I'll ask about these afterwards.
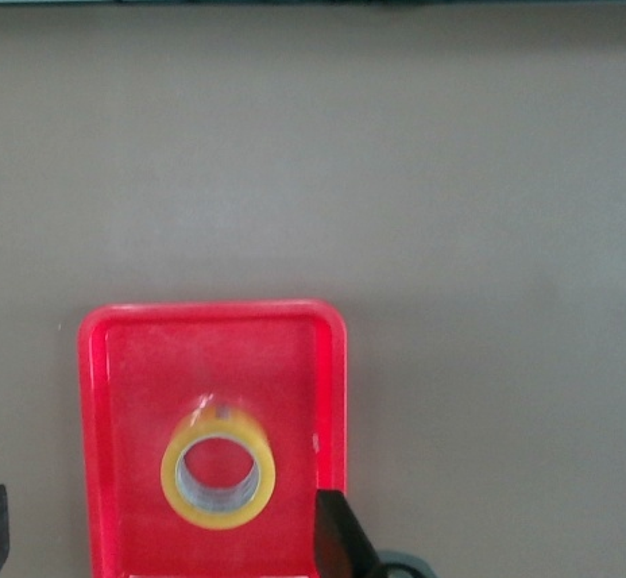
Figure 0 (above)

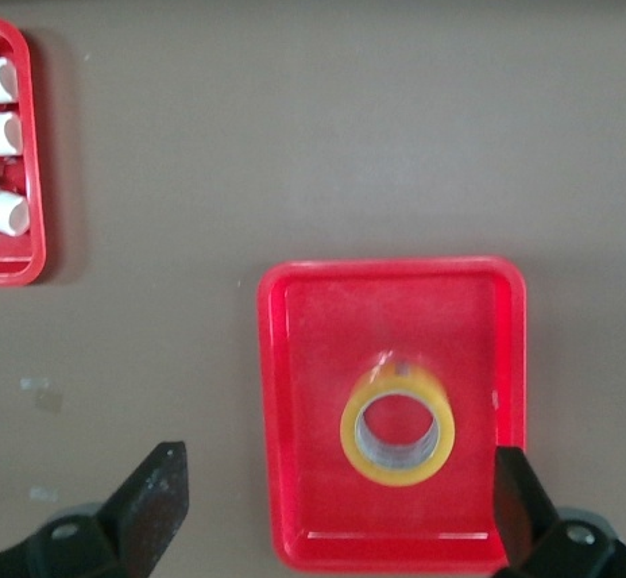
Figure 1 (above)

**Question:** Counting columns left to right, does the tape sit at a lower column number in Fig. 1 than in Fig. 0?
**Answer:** no

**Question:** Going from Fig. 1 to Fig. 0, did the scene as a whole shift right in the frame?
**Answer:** no

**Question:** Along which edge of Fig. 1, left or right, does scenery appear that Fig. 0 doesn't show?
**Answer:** left

